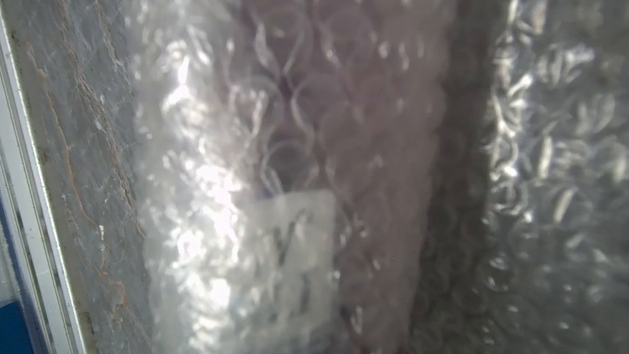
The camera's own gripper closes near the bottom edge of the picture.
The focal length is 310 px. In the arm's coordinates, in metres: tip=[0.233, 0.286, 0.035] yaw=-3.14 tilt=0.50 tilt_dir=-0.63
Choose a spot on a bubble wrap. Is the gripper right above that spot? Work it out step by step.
Bubble wrap: pixel (579, 315)
Going straight down, the gripper lands at: (325, 297)
Error right in the picture ≈ 0.076 m
Error up in the picture ≈ 0.016 m, ignoring height (the point only appears below the landing spot because of the viewpoint)
Picture right, in the arm's axes = (cos(yaw), sin(yaw)) = (cos(-3.14), sin(-3.14)) = (-1.000, -0.002)
Picture up, in the arm's axes = (-sin(yaw), cos(yaw)) = (0.002, -1.000)
Move = error right · picture right + error up · picture up = 0.076 · (-1.000, -0.002) + 0.016 · (0.002, -1.000) = (-0.076, -0.016) m
Target = tip + move = (0.233, 0.286) + (-0.076, -0.016) = (0.157, 0.270) m
Distance to move = √((-0.076)² + (-0.016)²) = 0.078 m
Lined up (within 0.02 m)? 0.078 ≥ 0.02, so no
